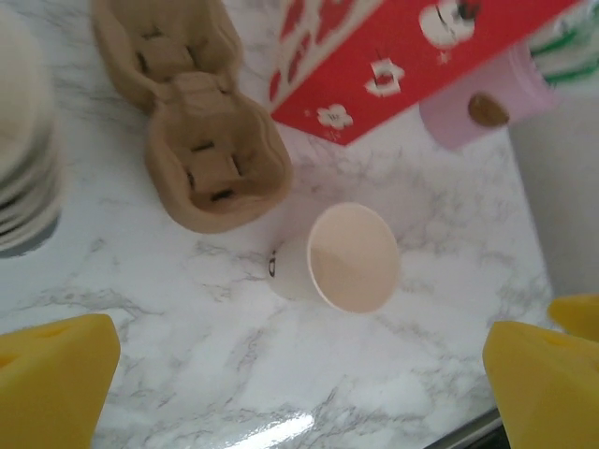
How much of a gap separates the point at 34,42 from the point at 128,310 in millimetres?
242

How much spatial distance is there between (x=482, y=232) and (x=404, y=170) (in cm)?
16.3

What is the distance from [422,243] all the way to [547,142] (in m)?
0.364

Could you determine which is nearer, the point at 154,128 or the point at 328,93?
the point at 154,128

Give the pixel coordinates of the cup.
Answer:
(342, 261)

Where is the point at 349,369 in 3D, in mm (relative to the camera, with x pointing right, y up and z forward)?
(54, -155, 387)

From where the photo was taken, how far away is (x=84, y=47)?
1.078 feet

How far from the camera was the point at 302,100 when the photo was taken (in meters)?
0.361

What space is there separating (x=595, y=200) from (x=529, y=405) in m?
0.676

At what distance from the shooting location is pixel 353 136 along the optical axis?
16.30 inches

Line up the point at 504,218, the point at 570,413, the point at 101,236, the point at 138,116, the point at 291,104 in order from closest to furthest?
the point at 570,413 → the point at 101,236 → the point at 138,116 → the point at 291,104 → the point at 504,218

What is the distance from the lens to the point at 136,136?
0.333 meters

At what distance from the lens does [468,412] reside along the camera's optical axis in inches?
17.84

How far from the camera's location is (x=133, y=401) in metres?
0.289

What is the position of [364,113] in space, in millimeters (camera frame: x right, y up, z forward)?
(67, 110, 369)

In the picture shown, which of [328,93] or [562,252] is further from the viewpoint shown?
[562,252]

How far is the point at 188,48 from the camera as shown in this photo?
336 mm

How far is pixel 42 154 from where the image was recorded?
142 mm
